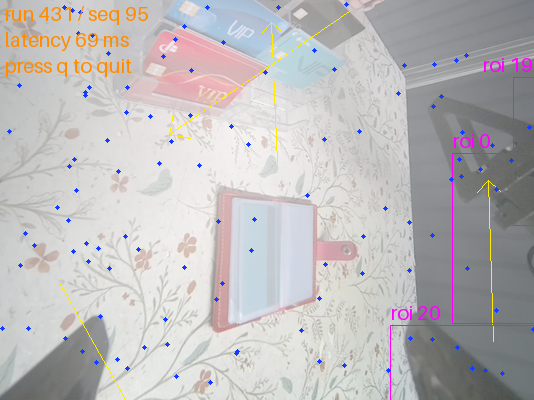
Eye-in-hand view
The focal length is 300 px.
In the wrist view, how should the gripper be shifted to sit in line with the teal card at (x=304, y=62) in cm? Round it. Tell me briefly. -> 5 cm right and 4 cm up, then it's aligned.
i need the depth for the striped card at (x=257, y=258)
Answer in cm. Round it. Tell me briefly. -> 27 cm or so.
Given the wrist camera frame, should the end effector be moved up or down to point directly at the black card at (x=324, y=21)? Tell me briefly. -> That's a move up.
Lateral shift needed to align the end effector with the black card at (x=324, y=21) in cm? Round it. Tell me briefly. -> Roughly 6 cm right for the black card at (x=324, y=21).
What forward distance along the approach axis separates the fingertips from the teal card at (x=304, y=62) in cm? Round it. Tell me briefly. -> 22 cm more.
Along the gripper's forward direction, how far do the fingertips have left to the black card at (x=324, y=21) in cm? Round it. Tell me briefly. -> About 22 cm.
